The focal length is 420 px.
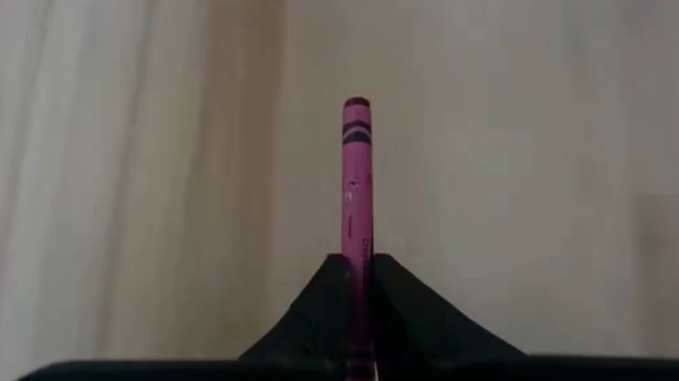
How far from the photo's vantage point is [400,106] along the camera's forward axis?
0.138 m

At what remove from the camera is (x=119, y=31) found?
0.491 ft

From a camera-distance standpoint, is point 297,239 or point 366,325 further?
point 297,239

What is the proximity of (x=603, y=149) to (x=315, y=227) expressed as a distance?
91 millimetres

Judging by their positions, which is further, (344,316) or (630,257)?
(630,257)

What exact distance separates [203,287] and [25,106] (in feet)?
0.304

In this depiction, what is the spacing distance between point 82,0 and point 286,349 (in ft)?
0.519

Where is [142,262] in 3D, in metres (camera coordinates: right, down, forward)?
(-0.062, 0.023, 0.130)

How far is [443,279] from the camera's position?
0.125 m

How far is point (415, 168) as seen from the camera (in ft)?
0.436

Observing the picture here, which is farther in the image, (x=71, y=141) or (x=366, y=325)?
(x=71, y=141)

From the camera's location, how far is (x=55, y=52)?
5.86 inches

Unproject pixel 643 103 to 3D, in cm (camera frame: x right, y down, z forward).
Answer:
(9.4, -2.7, 13.4)

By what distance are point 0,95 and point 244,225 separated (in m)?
0.103

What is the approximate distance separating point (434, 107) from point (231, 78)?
0.223 ft

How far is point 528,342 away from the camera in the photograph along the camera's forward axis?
0.120 m

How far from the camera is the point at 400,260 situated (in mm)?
127

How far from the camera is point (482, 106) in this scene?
0.137 meters

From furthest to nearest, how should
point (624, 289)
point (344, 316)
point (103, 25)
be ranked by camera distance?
1. point (103, 25)
2. point (624, 289)
3. point (344, 316)

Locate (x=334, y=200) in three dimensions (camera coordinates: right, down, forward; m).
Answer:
(-0.002, 0.003, 0.132)

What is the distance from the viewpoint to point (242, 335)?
0.405 ft

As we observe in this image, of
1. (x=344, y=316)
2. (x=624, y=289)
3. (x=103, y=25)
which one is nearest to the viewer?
(x=344, y=316)
